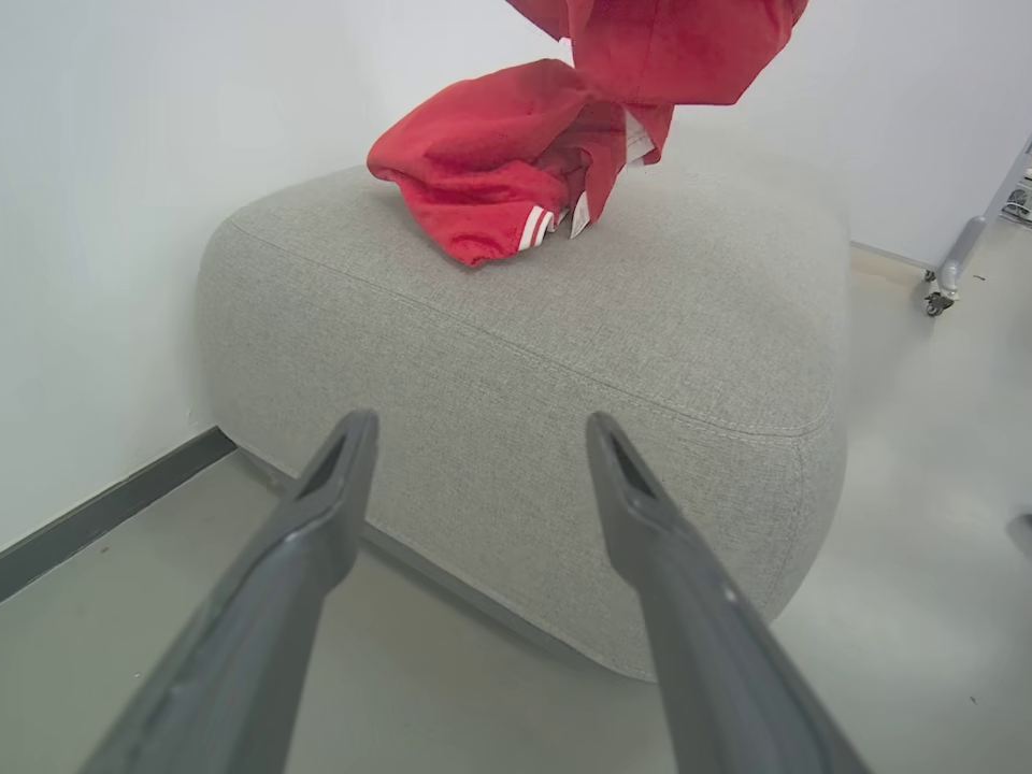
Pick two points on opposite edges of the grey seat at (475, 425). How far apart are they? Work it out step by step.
Actual span ≈ 52.3 cm
Edge pixels: (241, 448), (846, 390)
Span in the image = √((846 - 241)² + (448 - 390)²) = 608 px
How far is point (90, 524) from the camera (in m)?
0.548
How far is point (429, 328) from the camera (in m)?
0.373
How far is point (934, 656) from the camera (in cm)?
56.7
